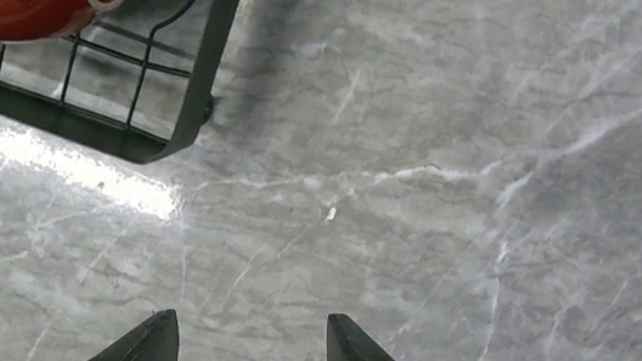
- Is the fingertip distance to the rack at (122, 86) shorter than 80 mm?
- No
